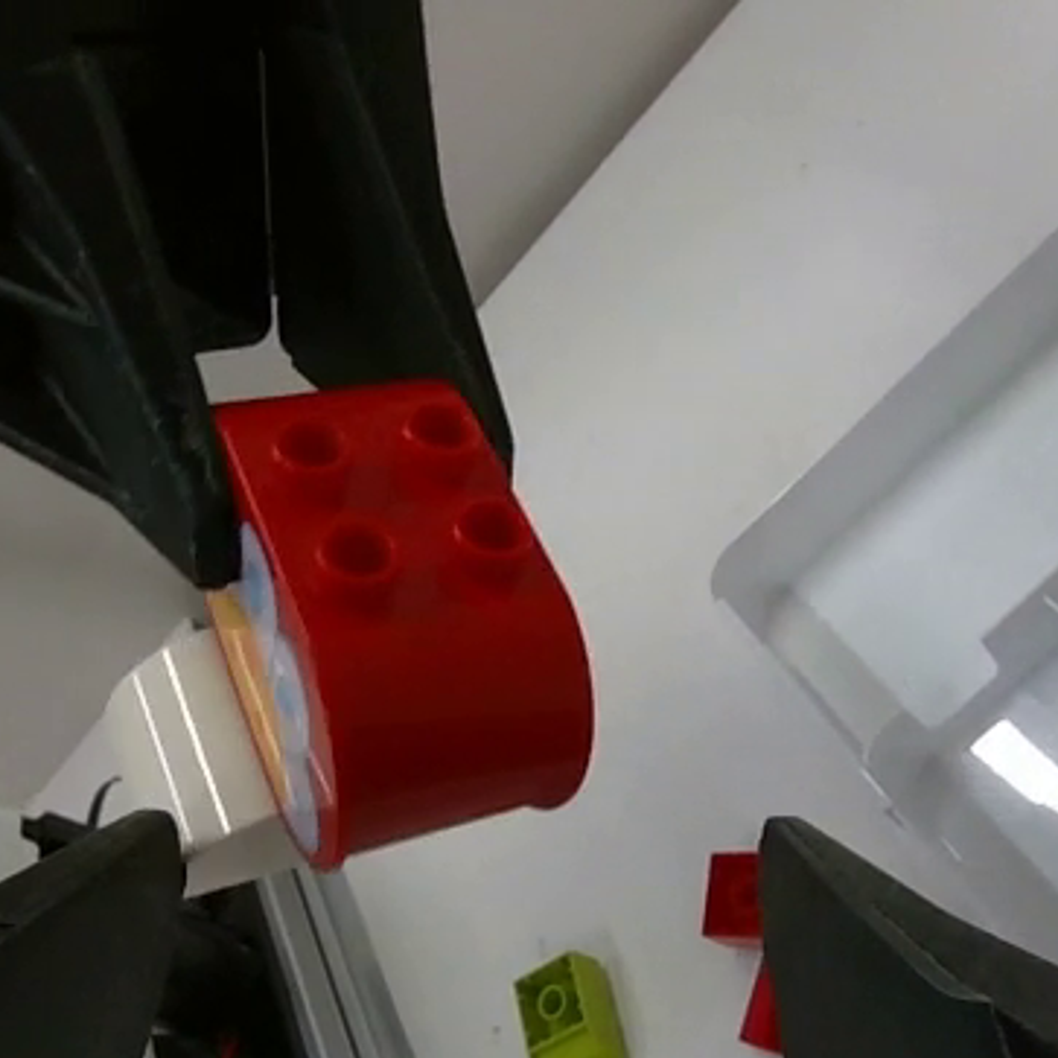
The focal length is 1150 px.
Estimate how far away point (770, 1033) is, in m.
0.386
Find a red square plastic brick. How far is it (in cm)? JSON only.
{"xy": [733, 910], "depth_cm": 41.2}
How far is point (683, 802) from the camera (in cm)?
46.9
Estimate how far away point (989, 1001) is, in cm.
8.4
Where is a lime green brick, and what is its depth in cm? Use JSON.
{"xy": [563, 998], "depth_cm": 44.8}
